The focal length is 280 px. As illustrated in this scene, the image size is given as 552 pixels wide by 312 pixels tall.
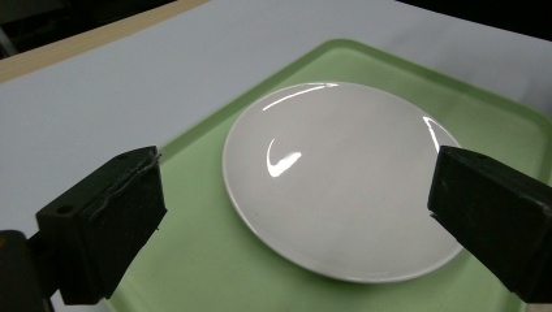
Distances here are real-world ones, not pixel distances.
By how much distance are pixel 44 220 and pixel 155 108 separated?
0.857 ft

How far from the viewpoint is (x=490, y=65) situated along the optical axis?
0.376 m

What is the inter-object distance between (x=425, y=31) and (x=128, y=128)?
44.3cm

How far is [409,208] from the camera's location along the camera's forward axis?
223 mm

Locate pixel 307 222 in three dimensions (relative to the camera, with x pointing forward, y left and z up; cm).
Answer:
(21.1, -2.4, -5.0)

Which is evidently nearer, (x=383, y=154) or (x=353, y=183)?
(x=353, y=183)

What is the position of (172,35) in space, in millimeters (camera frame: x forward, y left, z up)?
(400, 148, 172)

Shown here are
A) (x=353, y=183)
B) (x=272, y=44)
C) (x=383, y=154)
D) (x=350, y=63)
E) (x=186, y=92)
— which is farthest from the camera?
(x=272, y=44)

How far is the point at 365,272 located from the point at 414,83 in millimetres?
245

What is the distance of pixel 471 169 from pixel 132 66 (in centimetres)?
37.1

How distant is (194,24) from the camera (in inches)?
16.82

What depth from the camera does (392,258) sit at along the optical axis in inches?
7.71

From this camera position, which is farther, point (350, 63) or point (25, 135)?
point (350, 63)

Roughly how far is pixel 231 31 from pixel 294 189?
0.958 ft

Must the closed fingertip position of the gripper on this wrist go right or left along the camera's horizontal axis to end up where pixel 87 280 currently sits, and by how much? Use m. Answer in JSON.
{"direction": "left", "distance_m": 0.049}

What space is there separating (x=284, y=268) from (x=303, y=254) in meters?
0.017

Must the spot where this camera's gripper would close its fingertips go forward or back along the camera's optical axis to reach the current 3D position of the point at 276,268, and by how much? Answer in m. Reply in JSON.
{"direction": "forward", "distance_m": 0.079}

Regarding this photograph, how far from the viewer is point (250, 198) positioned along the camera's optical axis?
8.78 inches

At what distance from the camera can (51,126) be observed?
273mm

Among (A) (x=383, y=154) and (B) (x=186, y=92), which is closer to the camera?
(A) (x=383, y=154)

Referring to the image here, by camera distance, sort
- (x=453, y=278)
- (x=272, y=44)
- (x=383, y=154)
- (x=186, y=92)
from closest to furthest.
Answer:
(x=453, y=278)
(x=383, y=154)
(x=186, y=92)
(x=272, y=44)

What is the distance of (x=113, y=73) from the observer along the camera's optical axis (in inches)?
13.19

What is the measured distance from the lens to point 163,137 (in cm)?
26.9

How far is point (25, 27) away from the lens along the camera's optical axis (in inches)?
50.52

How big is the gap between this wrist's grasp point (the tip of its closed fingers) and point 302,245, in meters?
0.108

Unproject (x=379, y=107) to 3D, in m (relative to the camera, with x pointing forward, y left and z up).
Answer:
(0.300, -0.110, 0.052)

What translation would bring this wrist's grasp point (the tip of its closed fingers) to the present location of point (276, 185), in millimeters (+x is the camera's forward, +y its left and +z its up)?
(121, 10, -22)
